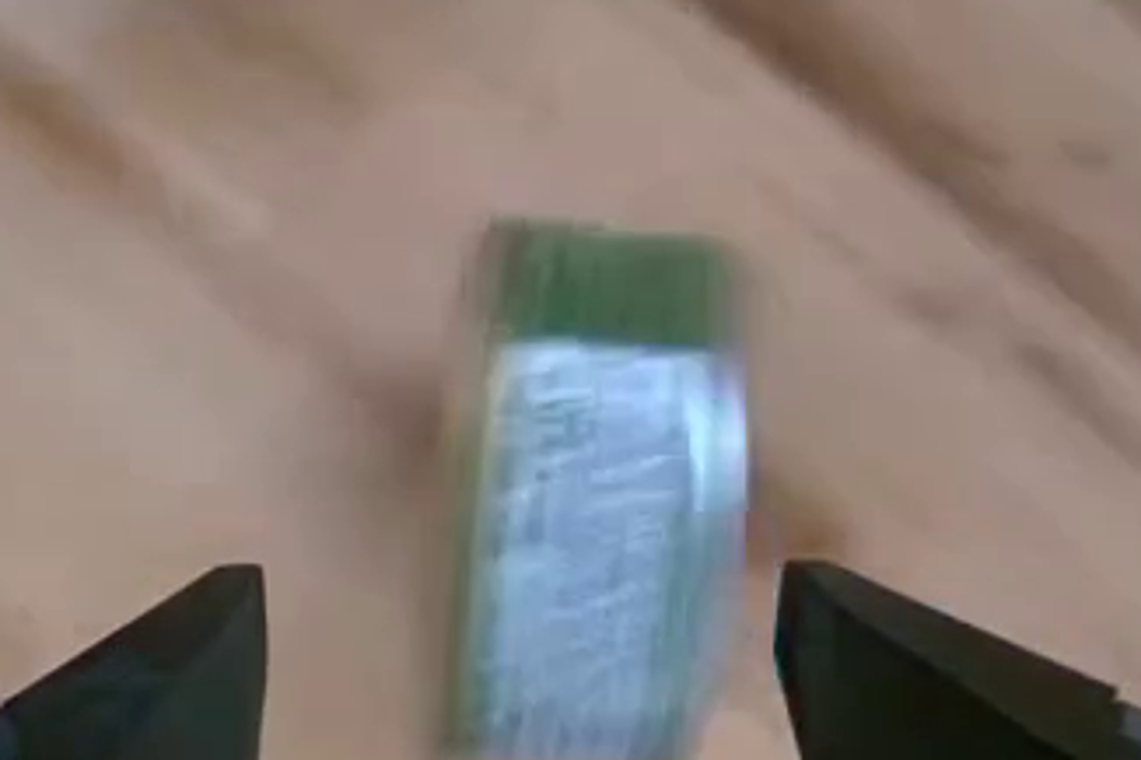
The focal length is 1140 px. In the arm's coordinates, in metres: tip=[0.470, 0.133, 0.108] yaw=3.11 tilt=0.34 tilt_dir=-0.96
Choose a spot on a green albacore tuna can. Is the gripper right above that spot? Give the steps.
Green albacore tuna can: at (600, 394)
Spot straight below the gripper: (569, 544)
Offset right in the picture: about 0.003 m
Offset up in the picture: about 0.018 m
Picture right, in the arm's axes = (cos(yaw), sin(yaw)) = (cos(3.11), sin(3.11)) = (-1.000, 0.032)
Picture up, in the arm's axes = (-sin(yaw), cos(yaw)) = (-0.032, -1.000)
Move = offset right * picture right + offset up * picture up = 0.003 * (-1.000, 0.032) + 0.018 * (-0.032, -1.000) = (-0.004, -0.018) m
Target = tip + move = (0.470, 0.133) + (-0.004, -0.018) = (0.466, 0.115) m
Distance to move = sqrt((-0.004)^2 + (-0.018)^2) = 0.018 m
Lined up (within 0.02 m)? 0.018 < 0.02, so yes
